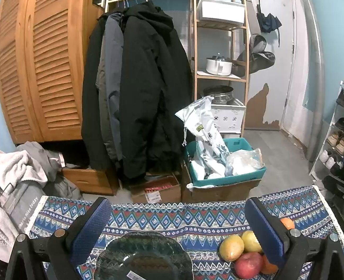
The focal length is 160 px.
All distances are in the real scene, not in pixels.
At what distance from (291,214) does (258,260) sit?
10.72 inches

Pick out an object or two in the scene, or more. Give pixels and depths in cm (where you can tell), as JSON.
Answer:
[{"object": "red apple", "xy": [248, 265], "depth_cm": 25.3}, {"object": "yellow mango", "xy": [231, 248], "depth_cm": 30.3}, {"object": "dark green glass plate", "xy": [143, 269]}, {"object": "patterned tablecloth", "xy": [199, 224], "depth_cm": 41.1}, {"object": "wooden shelf", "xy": [220, 52], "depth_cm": 95.9}]

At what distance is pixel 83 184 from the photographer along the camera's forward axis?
893 mm

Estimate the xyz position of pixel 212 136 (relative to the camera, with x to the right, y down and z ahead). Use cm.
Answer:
(19.4, -2.1, 76.3)

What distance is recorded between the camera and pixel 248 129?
178.3 centimetres

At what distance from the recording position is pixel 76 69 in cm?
57.0

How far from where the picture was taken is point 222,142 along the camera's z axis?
79.5 centimetres

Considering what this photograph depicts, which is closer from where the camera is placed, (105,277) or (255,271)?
(255,271)

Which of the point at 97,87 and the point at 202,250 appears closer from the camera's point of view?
the point at 202,250

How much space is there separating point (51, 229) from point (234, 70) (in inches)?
47.28

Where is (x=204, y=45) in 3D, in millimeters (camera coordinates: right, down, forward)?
(210, -634, 940)

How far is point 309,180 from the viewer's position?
100.1 centimetres

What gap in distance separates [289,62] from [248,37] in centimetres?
119.6

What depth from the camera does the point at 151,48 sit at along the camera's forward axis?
0.559m

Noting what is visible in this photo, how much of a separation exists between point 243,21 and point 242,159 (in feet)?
2.255

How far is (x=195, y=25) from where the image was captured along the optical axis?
0.666 meters

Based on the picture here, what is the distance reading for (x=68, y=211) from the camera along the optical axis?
0.432 m

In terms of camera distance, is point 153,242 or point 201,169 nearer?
point 153,242
